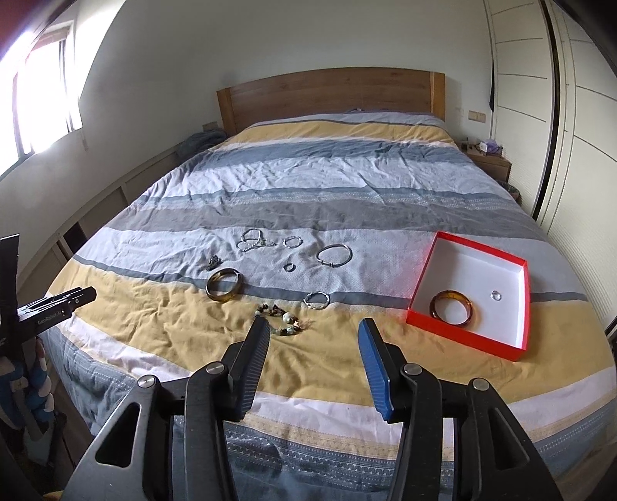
the spot at pixel <441, 334> / the wooden headboard @ <332, 96> distance:
1.83 m
the nightstand @ <490, 162> camera range:
1.27 m
the spot at pixel <484, 125> vs the spot at pixel <204, 102> farther:
the spot at pixel <204, 102>
